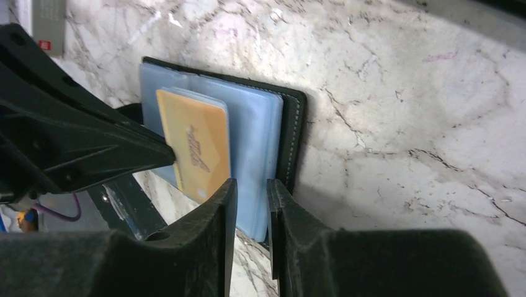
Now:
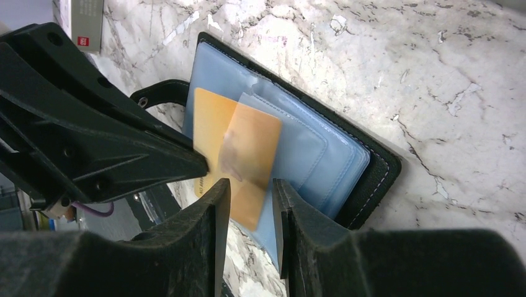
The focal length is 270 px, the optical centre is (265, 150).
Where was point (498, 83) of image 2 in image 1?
[388, 53]
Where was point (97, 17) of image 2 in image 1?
[59, 21]
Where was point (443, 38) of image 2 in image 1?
[350, 22]
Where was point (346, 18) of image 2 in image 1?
[282, 10]
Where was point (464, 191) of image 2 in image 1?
[376, 140]
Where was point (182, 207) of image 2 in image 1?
[152, 200]
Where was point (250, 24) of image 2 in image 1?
[206, 20]
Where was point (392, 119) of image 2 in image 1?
[321, 89]
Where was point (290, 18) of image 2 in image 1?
[239, 12]
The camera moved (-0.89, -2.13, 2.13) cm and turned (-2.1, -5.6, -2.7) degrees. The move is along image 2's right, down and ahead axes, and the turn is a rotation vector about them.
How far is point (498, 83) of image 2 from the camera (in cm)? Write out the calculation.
Same point in image 1: (388, 53)
Lens distortion: small
Without the rotation = (388, 53) rotated by (2.1, 5.6, 2.7) degrees = (429, 43)
Shift in x = 429 - 498 = -69 px
Pixels from centre = 429 - 265 = 164 px
Depth = (focal length * move right - pixels from centre * move ahead) / shift = (270 * (-0.89) - 164 * 2.13) / (-69) = (-240.3 - 349.32) / (-69) = -589.62 / (-69) = 8.5 cm
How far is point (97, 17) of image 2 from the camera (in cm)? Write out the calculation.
Same point in image 1: (59, 21)
Lens distortion: small
Without the rotation = (59, 21) rotated by (2.1, 5.6, 2.7) degrees = (101, 9)
Shift in y = 9 - 17 = -8 px, too small to triangulate
Depth ~ 33.6 cm
